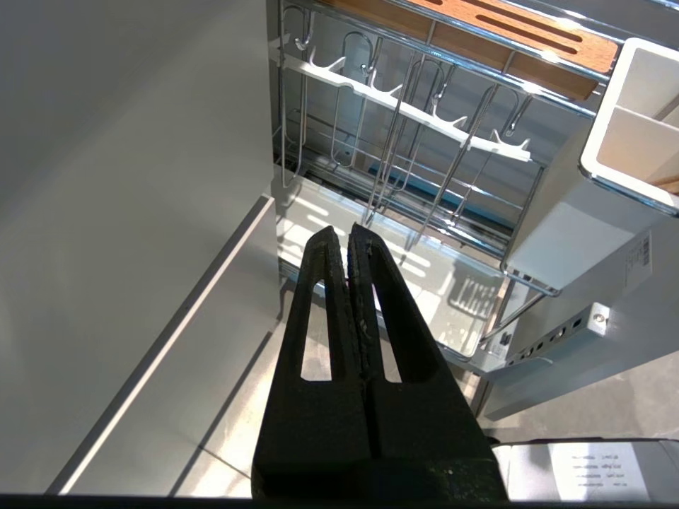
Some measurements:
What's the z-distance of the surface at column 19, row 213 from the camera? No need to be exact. 191mm
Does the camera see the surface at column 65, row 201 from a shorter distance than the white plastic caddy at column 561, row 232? yes
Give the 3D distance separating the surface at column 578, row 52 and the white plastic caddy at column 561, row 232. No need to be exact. 148mm
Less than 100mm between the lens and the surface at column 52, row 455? no
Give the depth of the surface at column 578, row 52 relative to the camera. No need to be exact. 395mm
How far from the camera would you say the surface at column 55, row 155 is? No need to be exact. 196mm
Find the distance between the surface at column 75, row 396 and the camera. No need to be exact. 300mm
